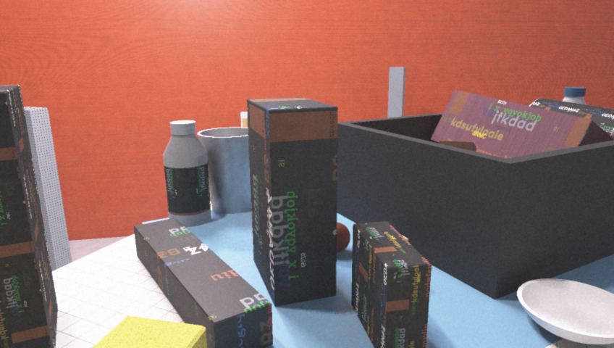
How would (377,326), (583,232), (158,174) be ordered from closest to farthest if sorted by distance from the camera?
(377,326), (583,232), (158,174)

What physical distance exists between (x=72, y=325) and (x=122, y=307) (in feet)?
0.128

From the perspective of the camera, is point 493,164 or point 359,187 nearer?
point 493,164

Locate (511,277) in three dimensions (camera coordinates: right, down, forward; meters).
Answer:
(0.178, 0.090, 0.384)

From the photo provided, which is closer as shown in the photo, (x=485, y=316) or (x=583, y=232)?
(x=485, y=316)

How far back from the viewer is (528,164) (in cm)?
36.1

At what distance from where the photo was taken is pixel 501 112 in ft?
1.762

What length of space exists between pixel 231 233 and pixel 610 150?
401mm

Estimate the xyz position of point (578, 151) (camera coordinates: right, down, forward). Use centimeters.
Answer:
(24.0, -2.0, 39.2)

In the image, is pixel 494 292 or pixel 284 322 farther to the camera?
pixel 494 292

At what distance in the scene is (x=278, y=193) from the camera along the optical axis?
348 mm

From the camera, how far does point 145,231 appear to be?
444 mm

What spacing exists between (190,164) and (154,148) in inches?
94.47

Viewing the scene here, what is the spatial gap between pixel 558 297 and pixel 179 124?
1.398ft

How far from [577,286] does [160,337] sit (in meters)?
0.329

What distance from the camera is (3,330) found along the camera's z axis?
285 mm

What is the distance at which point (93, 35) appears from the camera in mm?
2560

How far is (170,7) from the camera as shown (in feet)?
8.512

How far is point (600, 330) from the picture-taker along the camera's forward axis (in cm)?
32.9

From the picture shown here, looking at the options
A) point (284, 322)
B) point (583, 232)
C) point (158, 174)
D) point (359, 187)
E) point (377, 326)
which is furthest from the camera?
point (158, 174)

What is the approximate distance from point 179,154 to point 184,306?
0.755 ft

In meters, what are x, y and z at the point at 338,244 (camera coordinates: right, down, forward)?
(0.033, 0.073, 0.459)

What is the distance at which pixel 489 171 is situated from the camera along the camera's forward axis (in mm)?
367
